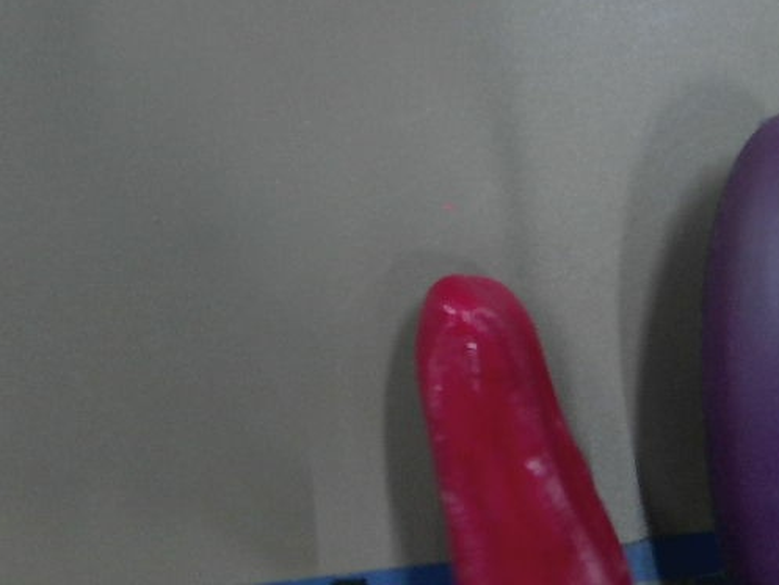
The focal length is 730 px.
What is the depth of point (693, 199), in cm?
19.1
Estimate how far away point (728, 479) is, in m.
0.159
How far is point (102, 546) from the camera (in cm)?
16.4
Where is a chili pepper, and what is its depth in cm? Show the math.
Pixel: (527, 518)
Opposite edges: (432, 449), (567, 425)
Span in the image = sqrt((567 - 432)**2 + (449 - 425)**2) = 137 px
Real span ~ 3.0 cm
Depth = focal length * real span / span in the image = 730 * 3.0 / 137 = 16.0 cm
